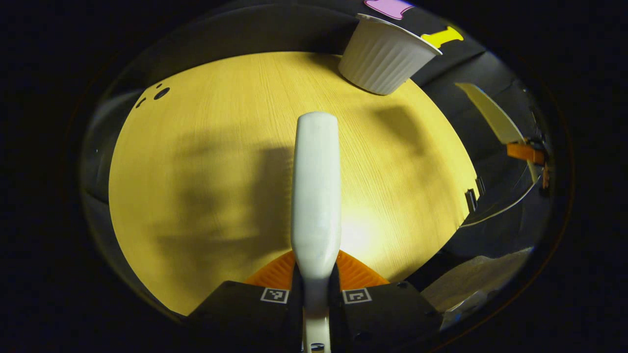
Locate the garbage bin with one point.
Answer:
(385,61)

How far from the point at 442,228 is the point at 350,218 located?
0.828ft

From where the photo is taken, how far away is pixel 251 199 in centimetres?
19.1

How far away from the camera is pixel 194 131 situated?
191 millimetres

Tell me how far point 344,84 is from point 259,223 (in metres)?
0.38

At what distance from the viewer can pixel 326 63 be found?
1.083 feet

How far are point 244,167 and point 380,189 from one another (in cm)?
21.1

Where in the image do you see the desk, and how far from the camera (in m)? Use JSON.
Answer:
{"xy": [196, 172], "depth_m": 0.178}

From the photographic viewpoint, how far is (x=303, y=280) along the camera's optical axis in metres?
0.09

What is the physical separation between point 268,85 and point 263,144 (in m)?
0.16

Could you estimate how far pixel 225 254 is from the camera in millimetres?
161

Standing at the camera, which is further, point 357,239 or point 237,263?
point 357,239

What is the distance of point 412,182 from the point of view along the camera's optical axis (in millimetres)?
259

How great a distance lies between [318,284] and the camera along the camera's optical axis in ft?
0.28

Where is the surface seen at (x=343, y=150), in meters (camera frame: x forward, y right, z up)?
(0.244, 0.048, 0.051)

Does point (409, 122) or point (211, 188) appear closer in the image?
point (211, 188)

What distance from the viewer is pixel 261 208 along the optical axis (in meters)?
0.19

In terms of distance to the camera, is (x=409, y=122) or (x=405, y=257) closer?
(x=405, y=257)

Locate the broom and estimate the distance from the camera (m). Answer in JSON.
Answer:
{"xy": [316, 195], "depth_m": 0.102}

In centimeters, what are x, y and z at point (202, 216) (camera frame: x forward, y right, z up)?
(16.6, -14.8, -5.8)
